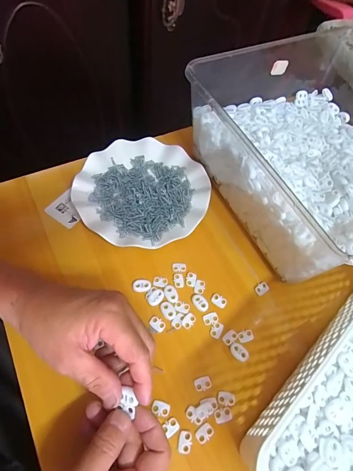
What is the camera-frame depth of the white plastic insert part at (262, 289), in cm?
38.3
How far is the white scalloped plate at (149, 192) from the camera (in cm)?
42.4
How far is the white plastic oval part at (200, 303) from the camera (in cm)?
36.4
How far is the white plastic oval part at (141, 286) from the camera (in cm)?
36.8
